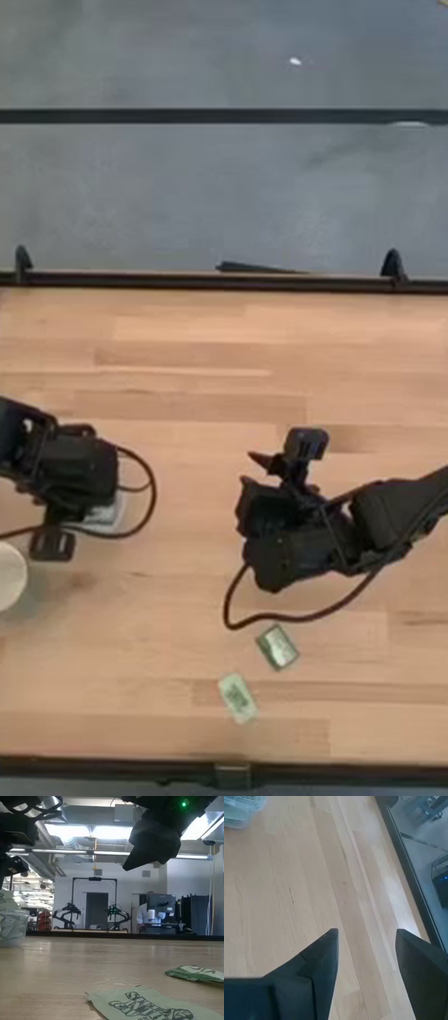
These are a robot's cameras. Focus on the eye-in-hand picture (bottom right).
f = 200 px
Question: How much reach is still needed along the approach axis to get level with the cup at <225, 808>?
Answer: Approx. 144 mm.

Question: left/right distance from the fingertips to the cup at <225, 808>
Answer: Left 141 mm.

